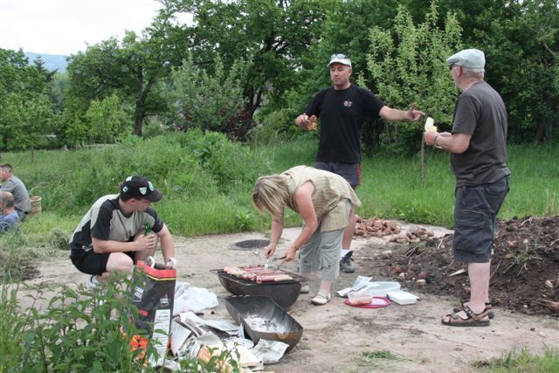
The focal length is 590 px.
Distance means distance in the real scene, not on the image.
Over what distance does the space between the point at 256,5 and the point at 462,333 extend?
29.2 m

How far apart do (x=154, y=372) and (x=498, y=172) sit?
122 inches

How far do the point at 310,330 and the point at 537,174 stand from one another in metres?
10.2

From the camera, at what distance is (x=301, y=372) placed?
398 cm

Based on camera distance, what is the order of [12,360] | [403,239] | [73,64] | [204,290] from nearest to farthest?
[12,360] < [204,290] < [403,239] < [73,64]

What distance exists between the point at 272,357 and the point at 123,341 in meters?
1.30

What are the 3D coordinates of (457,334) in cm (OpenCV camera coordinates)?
(143, 119, 472)

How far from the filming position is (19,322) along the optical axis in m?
3.29

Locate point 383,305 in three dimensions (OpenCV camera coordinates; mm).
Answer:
(978, 1123, 5539)

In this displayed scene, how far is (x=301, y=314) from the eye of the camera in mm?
5297

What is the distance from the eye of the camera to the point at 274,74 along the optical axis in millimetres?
32219

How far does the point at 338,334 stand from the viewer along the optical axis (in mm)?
4766

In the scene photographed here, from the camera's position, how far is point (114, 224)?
5.11 meters

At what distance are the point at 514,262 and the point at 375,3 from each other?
1393 centimetres

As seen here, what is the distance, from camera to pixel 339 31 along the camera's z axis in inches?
727

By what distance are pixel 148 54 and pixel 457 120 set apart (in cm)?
3461

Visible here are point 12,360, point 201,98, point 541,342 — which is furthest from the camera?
point 201,98

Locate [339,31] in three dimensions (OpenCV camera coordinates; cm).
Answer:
(189, -490, 1847)

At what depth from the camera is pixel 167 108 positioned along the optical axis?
3959 centimetres

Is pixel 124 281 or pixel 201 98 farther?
pixel 201 98

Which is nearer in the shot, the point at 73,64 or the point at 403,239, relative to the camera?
the point at 403,239

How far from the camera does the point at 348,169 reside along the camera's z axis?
6652mm

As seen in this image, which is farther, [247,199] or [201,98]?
[201,98]
